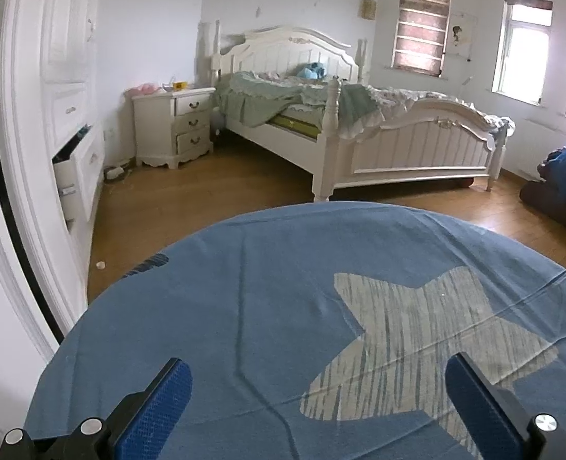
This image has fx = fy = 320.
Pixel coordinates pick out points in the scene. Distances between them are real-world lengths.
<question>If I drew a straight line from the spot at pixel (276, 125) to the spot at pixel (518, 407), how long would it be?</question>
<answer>210 cm</answer>
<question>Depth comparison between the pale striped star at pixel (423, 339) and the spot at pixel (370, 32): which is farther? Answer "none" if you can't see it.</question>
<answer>the spot at pixel (370, 32)</answer>
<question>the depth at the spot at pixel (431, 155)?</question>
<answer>190 cm</answer>
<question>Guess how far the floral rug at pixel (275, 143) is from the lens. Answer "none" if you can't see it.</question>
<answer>none</answer>
